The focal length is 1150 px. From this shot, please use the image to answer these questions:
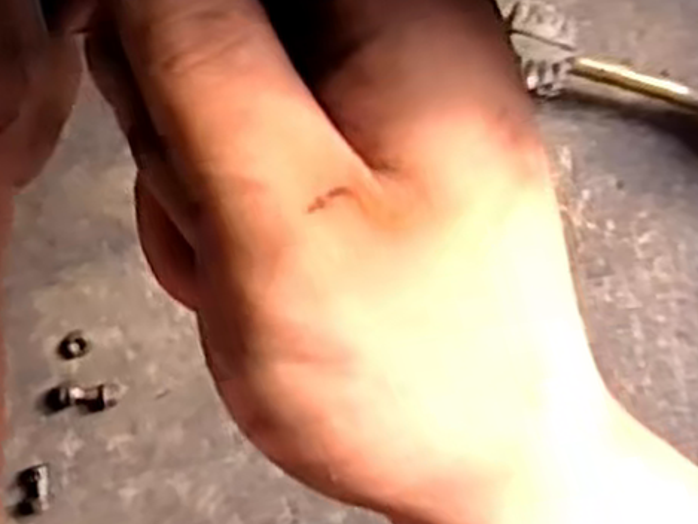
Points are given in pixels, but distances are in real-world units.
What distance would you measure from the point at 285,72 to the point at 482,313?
0.173 ft

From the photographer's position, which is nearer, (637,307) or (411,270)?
(411,270)

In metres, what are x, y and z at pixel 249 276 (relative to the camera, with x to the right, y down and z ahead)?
(-0.016, 0.002, 0.183)

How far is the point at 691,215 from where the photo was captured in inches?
26.30

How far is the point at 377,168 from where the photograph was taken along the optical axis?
0.189m

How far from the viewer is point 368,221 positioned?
7.21 inches

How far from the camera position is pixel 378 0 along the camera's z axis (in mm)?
195

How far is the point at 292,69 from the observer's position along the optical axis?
0.650 feet

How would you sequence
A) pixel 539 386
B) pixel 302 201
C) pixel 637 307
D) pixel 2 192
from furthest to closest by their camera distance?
pixel 637 307, pixel 2 192, pixel 539 386, pixel 302 201

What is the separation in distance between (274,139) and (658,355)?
1.732 ft

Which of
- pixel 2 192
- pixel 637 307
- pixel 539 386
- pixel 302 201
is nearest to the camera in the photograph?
pixel 302 201

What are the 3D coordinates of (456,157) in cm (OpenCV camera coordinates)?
(1.8, -1.7, 18.9)

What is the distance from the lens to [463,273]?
0.190 metres

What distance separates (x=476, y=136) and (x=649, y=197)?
1.621ft

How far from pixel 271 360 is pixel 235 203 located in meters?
0.026

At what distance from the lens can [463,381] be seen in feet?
0.639

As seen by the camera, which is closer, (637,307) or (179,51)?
(179,51)

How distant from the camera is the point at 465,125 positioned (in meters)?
0.192

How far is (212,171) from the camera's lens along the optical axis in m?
0.185

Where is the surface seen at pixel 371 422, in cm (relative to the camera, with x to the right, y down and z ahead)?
(0.4, 2.6, 19.2)

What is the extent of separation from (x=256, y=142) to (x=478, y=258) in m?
0.041

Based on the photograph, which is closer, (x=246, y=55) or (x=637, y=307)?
(x=246, y=55)
